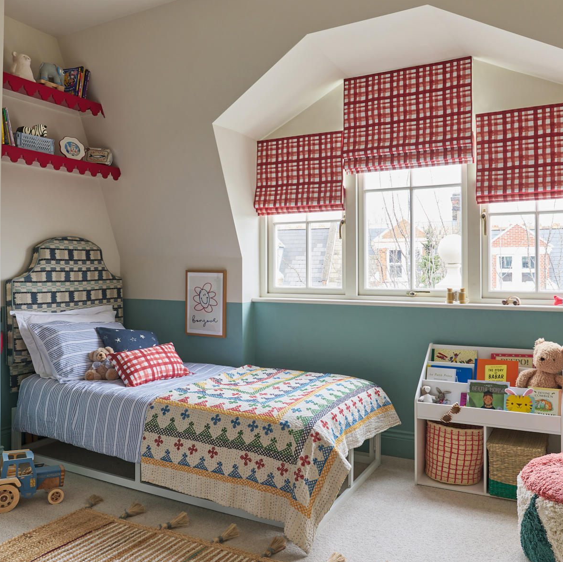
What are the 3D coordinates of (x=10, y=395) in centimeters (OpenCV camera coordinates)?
(-171, 72, 324)

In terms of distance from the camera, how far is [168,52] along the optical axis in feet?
10.3

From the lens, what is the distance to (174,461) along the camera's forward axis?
2.49 m

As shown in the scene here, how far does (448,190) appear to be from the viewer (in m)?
3.17

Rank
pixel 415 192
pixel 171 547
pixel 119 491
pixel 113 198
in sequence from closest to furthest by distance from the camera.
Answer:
1. pixel 171 547
2. pixel 119 491
3. pixel 415 192
4. pixel 113 198

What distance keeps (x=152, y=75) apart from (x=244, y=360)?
1.98 meters

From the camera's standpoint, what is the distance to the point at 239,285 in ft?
11.8

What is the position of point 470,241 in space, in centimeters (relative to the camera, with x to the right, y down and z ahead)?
(113, -24, 308)

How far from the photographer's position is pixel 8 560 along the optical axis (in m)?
2.08

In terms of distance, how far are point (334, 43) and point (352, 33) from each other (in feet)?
0.47

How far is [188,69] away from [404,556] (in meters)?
2.84

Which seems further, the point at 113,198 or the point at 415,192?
the point at 113,198

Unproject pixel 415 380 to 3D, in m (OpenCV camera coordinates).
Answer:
(0.83, 0.62, 3.18)

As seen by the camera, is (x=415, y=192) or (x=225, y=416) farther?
(x=415, y=192)

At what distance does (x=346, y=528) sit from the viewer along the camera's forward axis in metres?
2.35

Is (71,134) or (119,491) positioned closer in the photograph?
(119,491)

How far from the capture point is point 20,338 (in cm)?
325

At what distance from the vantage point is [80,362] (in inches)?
124

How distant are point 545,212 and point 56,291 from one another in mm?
3127

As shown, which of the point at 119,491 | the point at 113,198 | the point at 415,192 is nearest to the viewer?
the point at 119,491

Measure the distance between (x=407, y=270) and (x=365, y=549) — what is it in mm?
1729

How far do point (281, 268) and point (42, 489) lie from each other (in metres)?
2.02

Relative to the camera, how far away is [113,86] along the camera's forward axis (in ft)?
11.1
